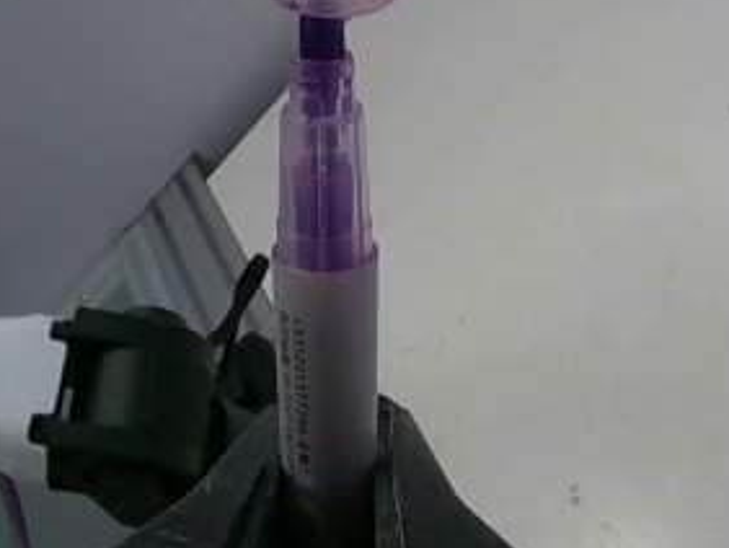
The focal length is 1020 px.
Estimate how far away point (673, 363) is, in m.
0.432
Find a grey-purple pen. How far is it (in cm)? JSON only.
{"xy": [327, 259], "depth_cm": 10.0}
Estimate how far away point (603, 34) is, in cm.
54.1
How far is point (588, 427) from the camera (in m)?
0.446
